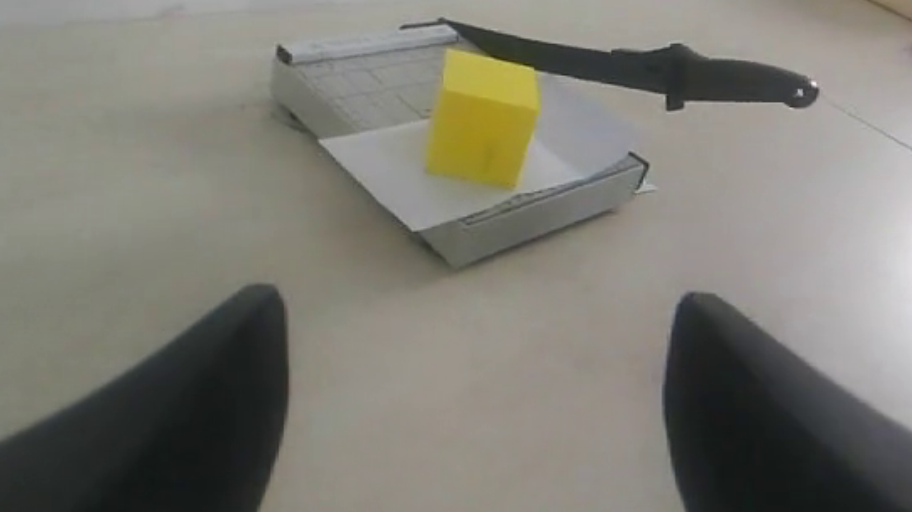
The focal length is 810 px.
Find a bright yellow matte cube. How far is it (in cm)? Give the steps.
Position in the image: (484, 116)
Edge pixels: (470, 180), (497, 60)
Apparent span = sqrt((497 - 470)**2 + (180 - 60)**2) = 123 px
True span ~ 8.0 cm
Depth = focal length * true span / apparent span = 810 * 8.0 / 123 = 52.7 cm
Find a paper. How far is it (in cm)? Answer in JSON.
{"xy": [581, 141], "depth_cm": 58.7}
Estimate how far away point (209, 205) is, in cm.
49.5
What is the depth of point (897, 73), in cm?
102.6
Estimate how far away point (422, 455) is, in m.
0.382
